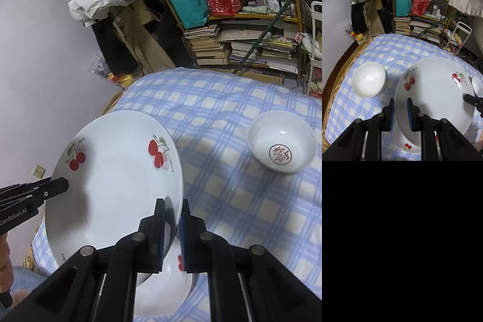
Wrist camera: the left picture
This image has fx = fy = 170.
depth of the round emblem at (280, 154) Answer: It's about 8.9 inches away.
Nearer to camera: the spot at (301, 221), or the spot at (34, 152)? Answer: the spot at (301, 221)
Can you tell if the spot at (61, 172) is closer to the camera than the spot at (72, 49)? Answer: Yes
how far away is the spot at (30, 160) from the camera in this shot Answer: Its depth is about 37.4 inches.
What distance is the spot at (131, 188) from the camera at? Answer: 6.4 inches from the camera.
